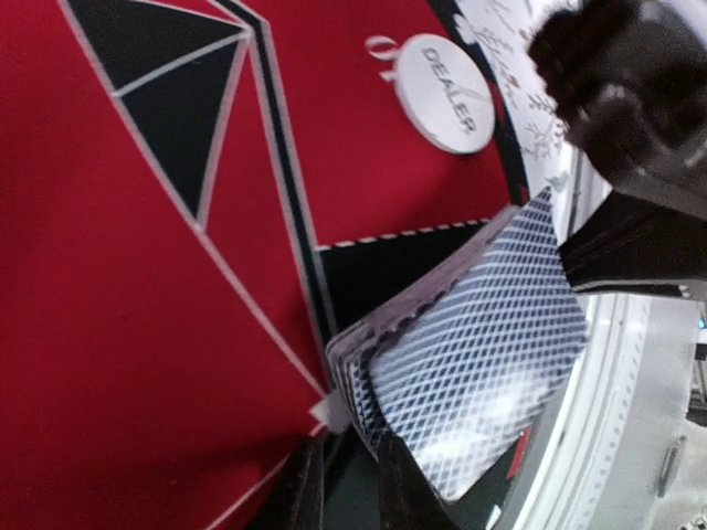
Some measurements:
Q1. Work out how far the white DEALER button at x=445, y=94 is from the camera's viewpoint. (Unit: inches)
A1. 4.8 in

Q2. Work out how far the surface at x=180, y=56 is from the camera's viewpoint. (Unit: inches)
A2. 3.2 in

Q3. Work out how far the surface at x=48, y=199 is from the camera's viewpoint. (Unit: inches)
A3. 2.5 in

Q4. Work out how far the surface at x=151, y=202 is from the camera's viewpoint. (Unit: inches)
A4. 3.0 in

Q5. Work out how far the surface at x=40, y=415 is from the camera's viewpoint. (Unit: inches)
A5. 2.4 in

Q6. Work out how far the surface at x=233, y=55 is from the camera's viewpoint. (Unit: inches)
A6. 3.5 in

